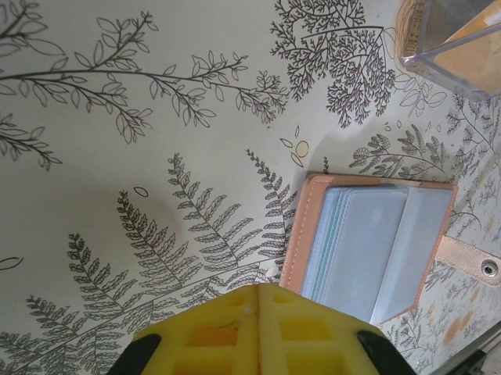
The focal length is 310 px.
[request] camera to the card holder near column 368, row 241 distance pls
Roughly is fine. Don't use digits.
[reply] sixteen centimetres
[request] When you look at this photo, can you tell me which of the two, pixel column 15, row 85 or pixel column 432, row 69, is positioned farther away from the camera that took it?
[reply] pixel column 432, row 69
[request] checking depth order, pixel column 381, row 16 or pixel column 481, row 360 nearer the camera?
[reply] pixel column 381, row 16
